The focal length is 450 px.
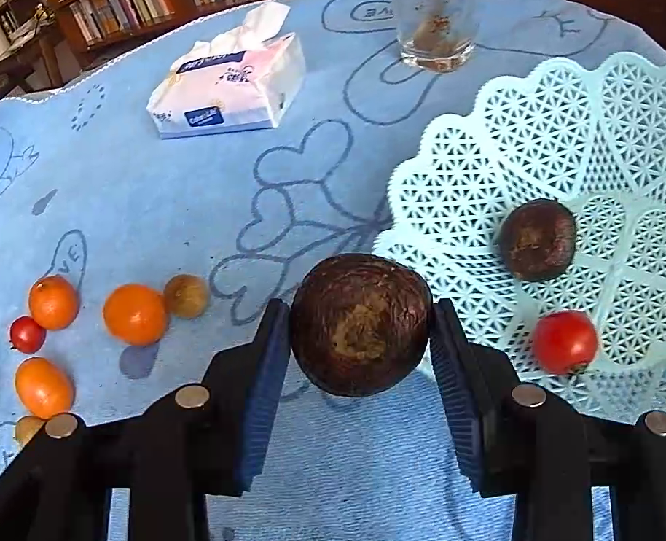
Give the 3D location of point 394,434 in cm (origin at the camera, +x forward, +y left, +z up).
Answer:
(18.6, -2.6, -7.3)

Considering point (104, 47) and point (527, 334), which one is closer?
point (527, 334)

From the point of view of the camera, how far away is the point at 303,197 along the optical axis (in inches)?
11.31

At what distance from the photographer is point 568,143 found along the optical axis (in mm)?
220

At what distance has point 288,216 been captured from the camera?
28.2 cm

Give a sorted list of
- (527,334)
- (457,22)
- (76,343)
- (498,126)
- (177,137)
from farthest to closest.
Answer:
(177,137) > (457,22) > (76,343) > (498,126) > (527,334)

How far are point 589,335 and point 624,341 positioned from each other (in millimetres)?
29

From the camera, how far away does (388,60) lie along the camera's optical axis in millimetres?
363

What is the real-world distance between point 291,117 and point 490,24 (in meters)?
0.21

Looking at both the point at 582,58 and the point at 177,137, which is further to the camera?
the point at 177,137

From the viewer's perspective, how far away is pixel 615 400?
154 millimetres

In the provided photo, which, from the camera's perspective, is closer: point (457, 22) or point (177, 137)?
point (457, 22)

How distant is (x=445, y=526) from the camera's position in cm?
15.7

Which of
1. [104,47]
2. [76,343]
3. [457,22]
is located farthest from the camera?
[104,47]

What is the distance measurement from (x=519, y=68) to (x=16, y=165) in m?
0.59

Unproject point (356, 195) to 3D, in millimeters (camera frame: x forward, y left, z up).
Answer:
(276, -15, 47)

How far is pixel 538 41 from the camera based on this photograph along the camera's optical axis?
0.31 meters

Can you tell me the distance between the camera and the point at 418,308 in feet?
0.38

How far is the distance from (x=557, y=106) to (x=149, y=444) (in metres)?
0.25

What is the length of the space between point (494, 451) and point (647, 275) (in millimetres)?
165

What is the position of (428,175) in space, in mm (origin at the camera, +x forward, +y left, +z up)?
(216, -47, 47)

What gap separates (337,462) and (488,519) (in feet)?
0.23

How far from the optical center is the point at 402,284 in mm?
118
